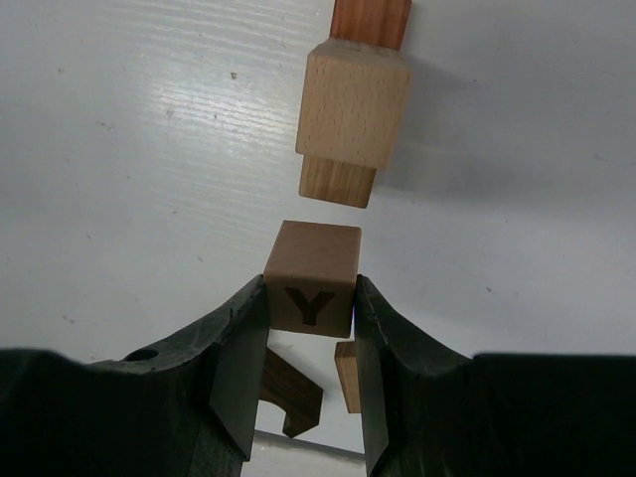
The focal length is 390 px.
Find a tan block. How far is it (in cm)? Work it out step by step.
Pixel: (338, 181)
Opposite edges: (301, 175), (371, 189)
Size in pixels = sqrt((371 - 301)^2 + (189 - 175)^2) = 71 px
Real size: about 2.9 cm
Distance = focal length * real size / size in pixels = 390 * 2.9 / 71 = 15.9 cm
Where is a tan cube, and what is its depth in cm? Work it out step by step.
Pixel: (313, 260)
Opposite edges: (303, 333), (316, 224)
Size in pixels = sqrt((316 - 303)^2 + (333 - 224)^2) = 110 px
Real size: about 4.0 cm
Distance = focal length * real size / size in pixels = 390 * 4.0 / 110 = 14.2 cm
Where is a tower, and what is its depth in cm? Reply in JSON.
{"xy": [350, 129], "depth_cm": 11.8}
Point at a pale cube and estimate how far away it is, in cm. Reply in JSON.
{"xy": [356, 84], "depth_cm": 11.1}
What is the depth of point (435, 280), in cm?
23.3
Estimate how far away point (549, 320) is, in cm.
24.0
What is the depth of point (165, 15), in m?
0.17
